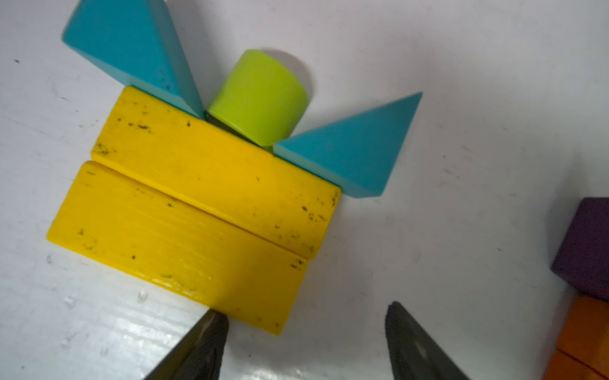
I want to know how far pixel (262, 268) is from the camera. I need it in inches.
About 3.5 in.
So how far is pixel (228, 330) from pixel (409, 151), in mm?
About 112 mm.
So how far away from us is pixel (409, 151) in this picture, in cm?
About 11.2 cm.
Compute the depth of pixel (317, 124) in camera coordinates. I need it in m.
About 0.108 m.
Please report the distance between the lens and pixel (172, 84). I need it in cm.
About 7.4 cm.
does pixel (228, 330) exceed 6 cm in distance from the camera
Yep.
